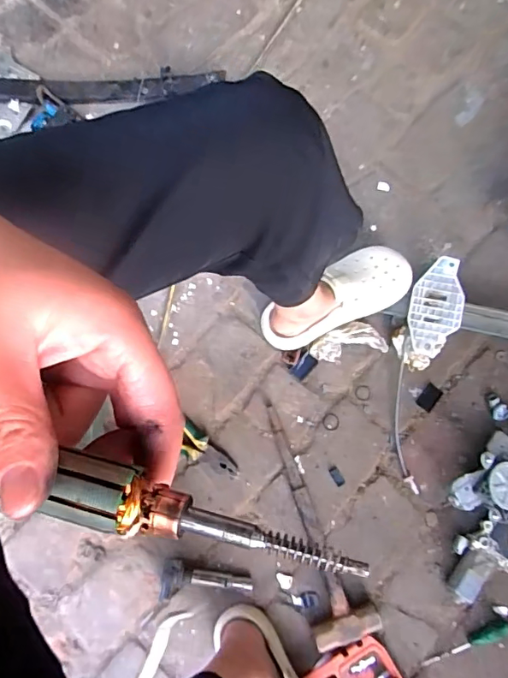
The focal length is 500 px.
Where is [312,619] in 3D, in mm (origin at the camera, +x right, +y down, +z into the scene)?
(89, 428, 766)

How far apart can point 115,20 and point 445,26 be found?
0.633 metres

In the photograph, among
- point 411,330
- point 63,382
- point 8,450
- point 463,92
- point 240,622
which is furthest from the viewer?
point 463,92

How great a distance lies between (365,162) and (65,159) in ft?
2.100

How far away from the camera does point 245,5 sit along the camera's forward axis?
96.6 cm

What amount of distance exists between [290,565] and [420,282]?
50.0cm

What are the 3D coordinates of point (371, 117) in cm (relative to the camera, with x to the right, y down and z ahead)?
(22.1, -41.6, 94.4)

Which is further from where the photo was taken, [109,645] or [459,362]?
[459,362]

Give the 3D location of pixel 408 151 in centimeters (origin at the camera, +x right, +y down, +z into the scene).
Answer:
(28.2, -34.2, 91.8)

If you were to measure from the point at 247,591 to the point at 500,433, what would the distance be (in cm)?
47.5

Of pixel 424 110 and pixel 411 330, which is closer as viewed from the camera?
pixel 411 330

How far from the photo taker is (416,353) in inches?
32.10

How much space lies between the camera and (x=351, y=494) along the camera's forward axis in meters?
0.804

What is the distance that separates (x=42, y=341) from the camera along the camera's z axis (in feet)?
0.584

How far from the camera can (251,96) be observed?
1.269 ft

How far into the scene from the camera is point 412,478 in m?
0.804

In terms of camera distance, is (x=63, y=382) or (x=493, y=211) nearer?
(x=63, y=382)

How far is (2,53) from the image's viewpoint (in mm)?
948

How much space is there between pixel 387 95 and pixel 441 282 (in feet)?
1.266

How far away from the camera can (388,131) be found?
93.6 cm

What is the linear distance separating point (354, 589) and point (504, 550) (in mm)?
239

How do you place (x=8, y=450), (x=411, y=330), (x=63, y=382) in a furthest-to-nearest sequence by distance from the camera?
1. (x=411, y=330)
2. (x=63, y=382)
3. (x=8, y=450)

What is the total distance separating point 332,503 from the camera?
79.6cm
